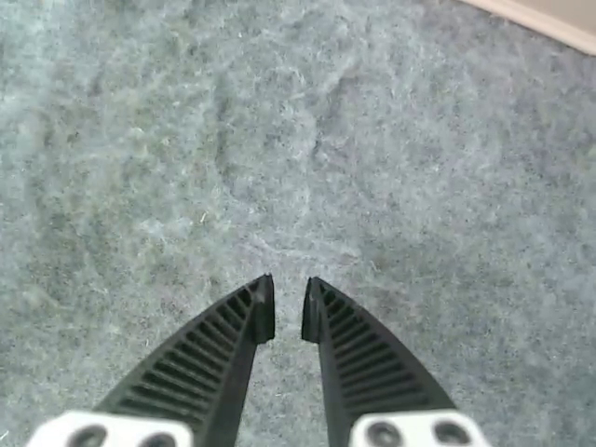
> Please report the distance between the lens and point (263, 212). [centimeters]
18.9 cm
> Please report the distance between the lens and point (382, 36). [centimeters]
19.6 cm
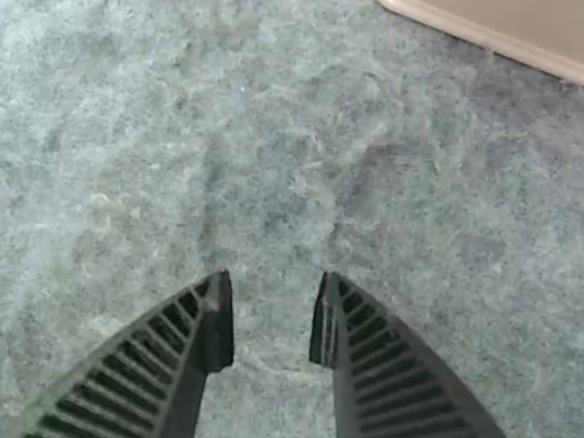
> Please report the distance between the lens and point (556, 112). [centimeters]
22.2 cm
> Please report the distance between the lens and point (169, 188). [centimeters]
21.6 cm
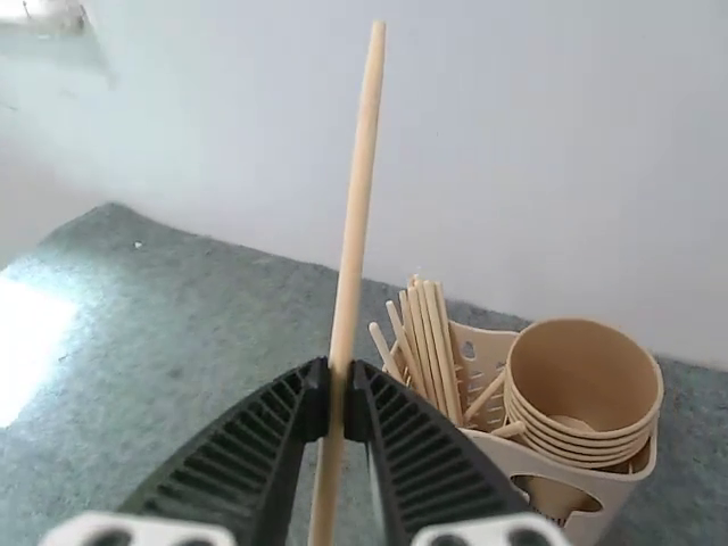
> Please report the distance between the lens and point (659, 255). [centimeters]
44.3 cm
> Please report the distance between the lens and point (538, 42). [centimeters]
37.5 cm
